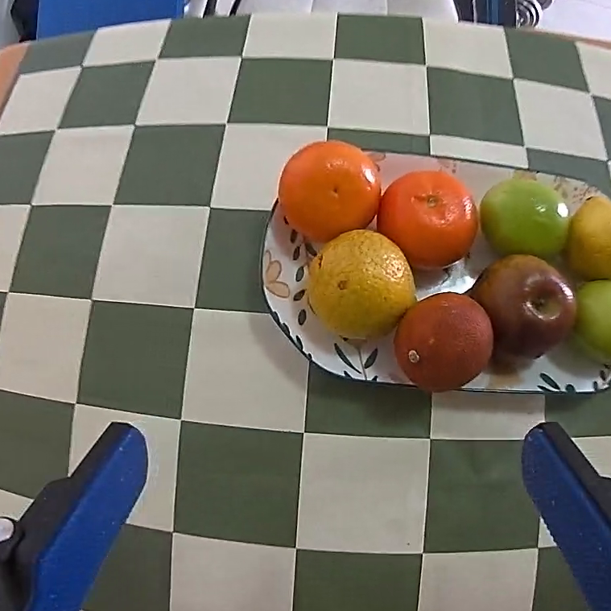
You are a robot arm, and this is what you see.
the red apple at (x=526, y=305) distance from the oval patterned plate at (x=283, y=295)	0.142 metres
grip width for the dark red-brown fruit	0.053 metres
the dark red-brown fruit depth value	0.242 metres
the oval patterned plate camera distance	0.297 metres
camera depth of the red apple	0.254 metres
